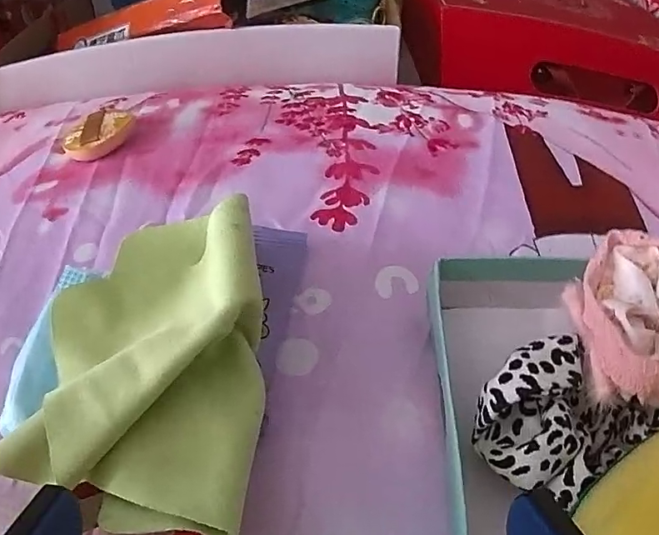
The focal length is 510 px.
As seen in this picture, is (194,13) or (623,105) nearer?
(194,13)

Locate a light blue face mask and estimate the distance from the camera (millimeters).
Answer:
(29, 369), 173 millimeters

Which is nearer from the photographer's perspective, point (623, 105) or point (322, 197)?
point (322, 197)

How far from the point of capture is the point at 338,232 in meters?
0.265

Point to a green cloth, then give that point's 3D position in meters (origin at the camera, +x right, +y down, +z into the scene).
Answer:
[157, 369], at (-0.054, 0.031, 0.152)

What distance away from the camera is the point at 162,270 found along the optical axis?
20.4cm

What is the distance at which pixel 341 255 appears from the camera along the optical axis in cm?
25.3

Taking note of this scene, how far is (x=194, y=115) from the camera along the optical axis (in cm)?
35.4

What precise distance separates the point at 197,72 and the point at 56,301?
11.29 inches

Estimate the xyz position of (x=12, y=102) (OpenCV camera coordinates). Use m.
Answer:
(-0.303, -0.173, 0.415)

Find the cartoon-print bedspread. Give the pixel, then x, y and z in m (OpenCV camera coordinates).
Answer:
(365, 219), at (0.019, -0.026, 0.272)

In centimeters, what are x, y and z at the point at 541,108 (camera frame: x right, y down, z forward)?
(16.6, -12.8, 36.6)

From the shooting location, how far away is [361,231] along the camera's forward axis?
10.48 inches

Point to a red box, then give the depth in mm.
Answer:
[556, 44], 429 mm

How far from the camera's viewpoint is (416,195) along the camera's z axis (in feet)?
0.942

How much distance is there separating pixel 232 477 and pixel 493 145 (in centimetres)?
27.2

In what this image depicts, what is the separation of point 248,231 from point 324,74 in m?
0.260

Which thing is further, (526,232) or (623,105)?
(623,105)

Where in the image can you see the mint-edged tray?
(456, 419)

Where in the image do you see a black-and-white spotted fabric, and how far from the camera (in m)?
(531,419), 0.158 m

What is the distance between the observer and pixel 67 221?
275 millimetres

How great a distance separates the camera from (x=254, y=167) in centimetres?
30.5

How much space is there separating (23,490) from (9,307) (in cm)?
10.5
